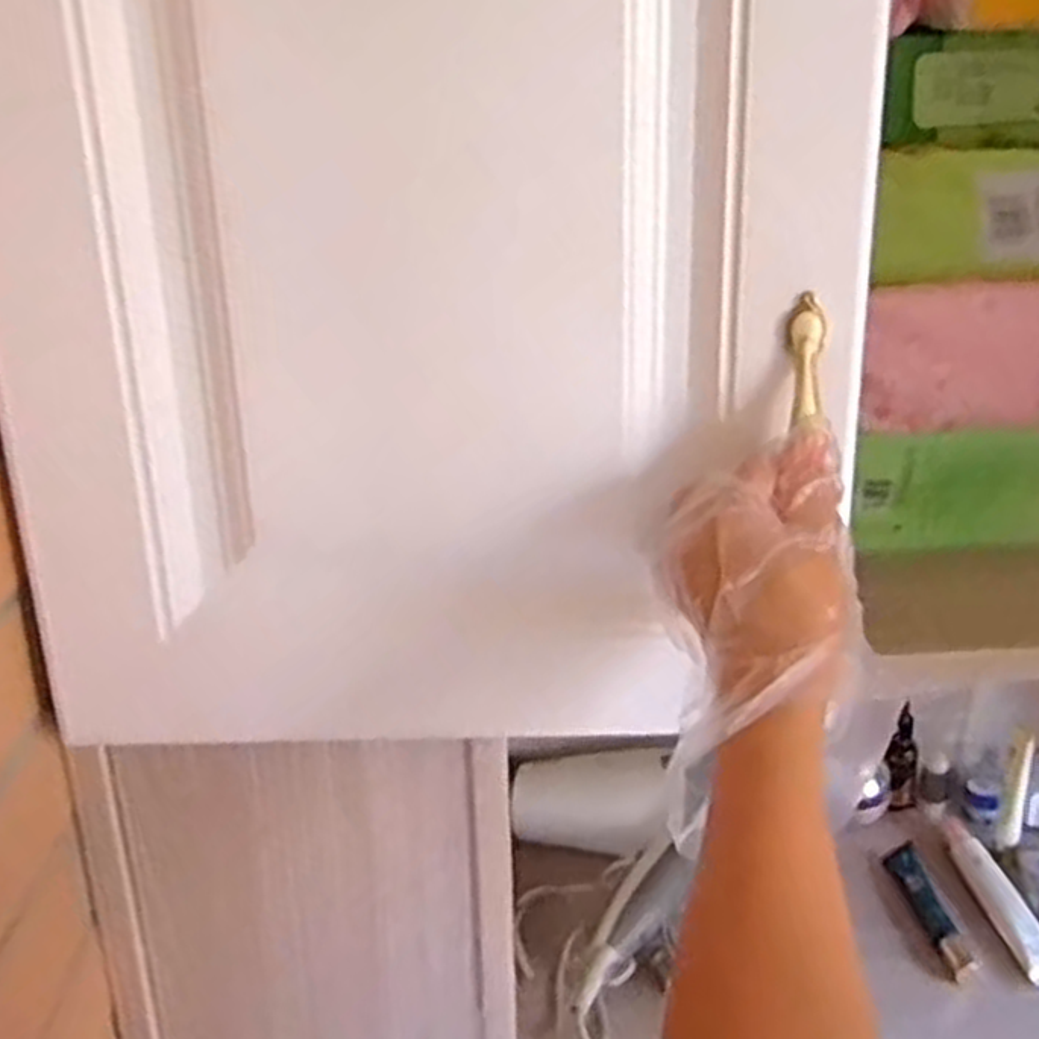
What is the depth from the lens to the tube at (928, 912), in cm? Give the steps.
Edges: (893, 847), (964, 980)
Real size across the line of sight ≈ 11.2 cm
Size in the image = sqrt((964 - 893)^2 + (980 - 847)^2) = 151 px
Focal length ≈ 1130 px
Distance = focal length * real size / size in the image = 1130 * 11.2 / 151 = 83.8 cm
